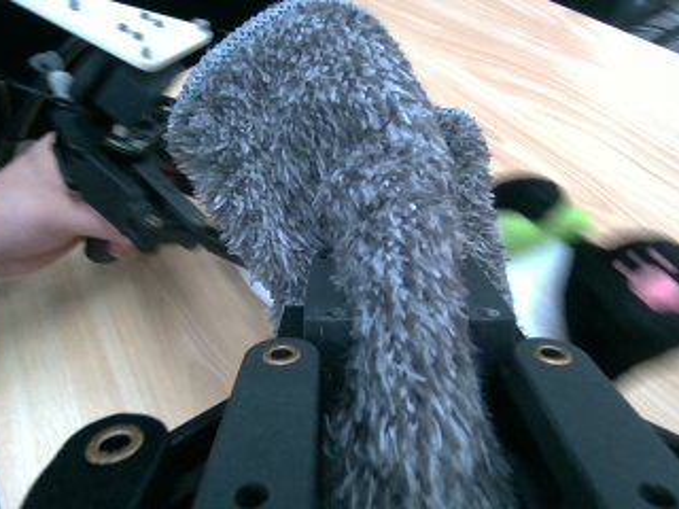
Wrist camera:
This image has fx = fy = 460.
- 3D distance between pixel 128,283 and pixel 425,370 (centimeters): 31.8
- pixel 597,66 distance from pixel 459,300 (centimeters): 41.7
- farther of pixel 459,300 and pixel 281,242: pixel 281,242
